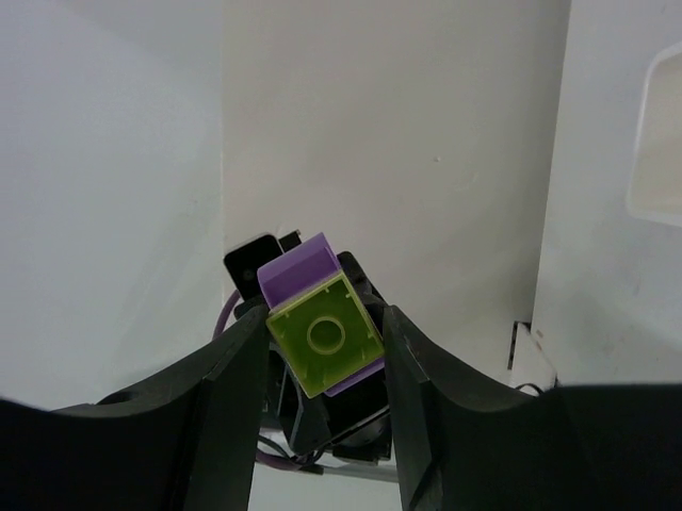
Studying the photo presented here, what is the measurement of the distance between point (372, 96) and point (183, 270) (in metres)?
0.49

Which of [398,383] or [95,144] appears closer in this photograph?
[398,383]

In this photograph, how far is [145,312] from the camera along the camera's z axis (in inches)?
34.26

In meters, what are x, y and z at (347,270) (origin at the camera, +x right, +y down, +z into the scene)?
(0.003, 0.008, 0.269)

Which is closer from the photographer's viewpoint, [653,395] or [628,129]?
[653,395]

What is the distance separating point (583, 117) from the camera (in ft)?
1.68

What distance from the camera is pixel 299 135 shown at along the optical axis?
731mm

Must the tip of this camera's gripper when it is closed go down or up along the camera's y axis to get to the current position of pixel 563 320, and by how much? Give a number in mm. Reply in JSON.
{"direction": "down", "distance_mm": 62}

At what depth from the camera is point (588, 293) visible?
0.47 m

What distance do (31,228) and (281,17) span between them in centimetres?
66.6

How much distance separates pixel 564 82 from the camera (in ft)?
1.93

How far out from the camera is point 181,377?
8.5cm

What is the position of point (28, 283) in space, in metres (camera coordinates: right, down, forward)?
(-0.679, 0.055, 0.897)

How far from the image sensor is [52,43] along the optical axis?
77.8 cm

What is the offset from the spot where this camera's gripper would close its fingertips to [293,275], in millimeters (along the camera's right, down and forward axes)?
(-14, -13, 17)

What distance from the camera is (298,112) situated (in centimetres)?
72.3

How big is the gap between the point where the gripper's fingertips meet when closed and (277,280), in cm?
2.9

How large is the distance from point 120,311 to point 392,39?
74.6 cm

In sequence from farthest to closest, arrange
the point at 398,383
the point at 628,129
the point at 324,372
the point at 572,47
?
1. the point at 572,47
2. the point at 628,129
3. the point at 324,372
4. the point at 398,383

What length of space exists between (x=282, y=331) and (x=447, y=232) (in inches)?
25.67

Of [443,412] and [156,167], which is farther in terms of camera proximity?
[156,167]

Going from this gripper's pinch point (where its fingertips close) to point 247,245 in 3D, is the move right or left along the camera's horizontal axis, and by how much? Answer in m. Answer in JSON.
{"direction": "left", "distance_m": 0.063}

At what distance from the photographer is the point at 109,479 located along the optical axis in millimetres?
38

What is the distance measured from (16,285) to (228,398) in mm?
1080

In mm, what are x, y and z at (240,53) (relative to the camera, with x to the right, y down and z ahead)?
(-176, -351, 716)

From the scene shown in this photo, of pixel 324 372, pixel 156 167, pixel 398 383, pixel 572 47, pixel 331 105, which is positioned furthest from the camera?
pixel 156 167

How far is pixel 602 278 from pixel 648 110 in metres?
0.23
